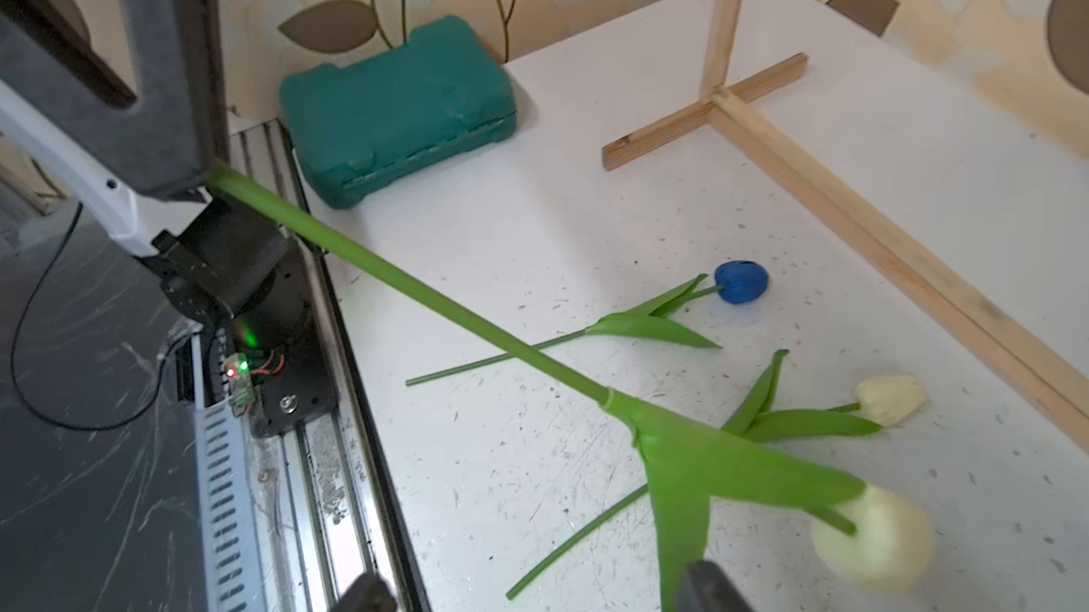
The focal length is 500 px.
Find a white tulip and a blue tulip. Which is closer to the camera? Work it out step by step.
White tulip: pixel (890, 397), depth ~ 34.9 cm
Blue tulip: pixel (742, 280), depth ~ 41.8 cm
Depths: 34.9 < 41.8
Answer: white tulip
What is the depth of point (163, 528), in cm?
39.2
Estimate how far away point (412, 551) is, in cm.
37.8
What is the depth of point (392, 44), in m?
0.644
